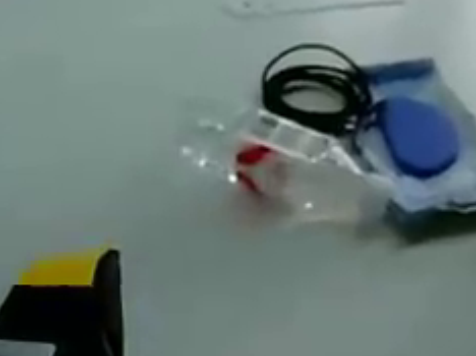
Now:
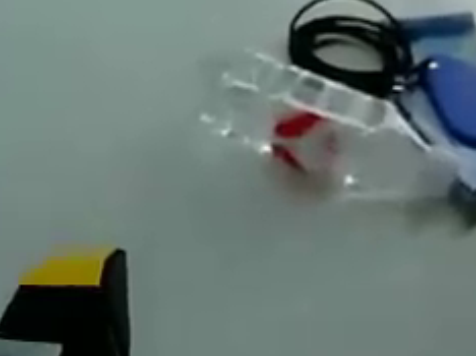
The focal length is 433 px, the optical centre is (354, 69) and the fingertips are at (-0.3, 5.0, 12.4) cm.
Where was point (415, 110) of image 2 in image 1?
[367, 145]
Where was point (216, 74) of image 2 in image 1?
[192, 115]
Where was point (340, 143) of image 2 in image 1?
[287, 171]
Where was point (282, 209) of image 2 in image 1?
[245, 231]
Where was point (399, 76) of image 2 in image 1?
[354, 116]
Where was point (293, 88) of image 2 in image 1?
[252, 126]
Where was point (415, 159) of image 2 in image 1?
[355, 186]
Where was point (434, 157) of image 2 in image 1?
[371, 184]
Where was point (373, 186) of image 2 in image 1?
[320, 209]
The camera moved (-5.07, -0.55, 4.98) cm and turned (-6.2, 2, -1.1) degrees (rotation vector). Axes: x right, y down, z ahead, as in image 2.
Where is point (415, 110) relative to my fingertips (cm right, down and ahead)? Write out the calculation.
In image 1: (367, 145)
Lens distortion: small
Corrected for the turn = (367, 145) rotated by (6.2, -2, 1.1) degrees = (351, 97)
Shift in x = 351 - 415 = -64 px
Pixels from centre = 351 - 354 = -3 px
Depth = (focal length × move right - pixels from centre × move ahead) / shift = (433 × (-5.07) - (-3) × 4.98) / (-64) = (-2195.31 - (-14.94)) / (-64) = -2180.37 / (-64) = 34.1 cm
Right of the camera = (x - centre x) × depth / focal length = (415 - 354) × 34.1 / 433 = 4.8 cm
Down from the camera = (y - centre y) × depth / focal length = (110 - 69) × 34.1 / 433 = 3.2 cm
Offset = (right, down, depth) - fingertips = (4.8, 3.2, 34.1) - (-0.3, 5.0, 12.4) = (5.1, -1.8, 21.7) cm
Is that point where the fingertips would close? no
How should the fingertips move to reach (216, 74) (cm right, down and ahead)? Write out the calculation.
In image 1: (192, 115)
Lens distortion: too large to triangulate
Depth ≈ 26.0 cm
Right of the camera ≈ -8.6 cm
Down from the camera ≈ 0.3 cm
Offset = (right, down, depth) - fingertips = (-8.6, 0.3, 26.0) - (-0.3, 5.0, 12.4) = (-8.3, -4.7, 13.6) cm
Is that point where the fingertips would close? no
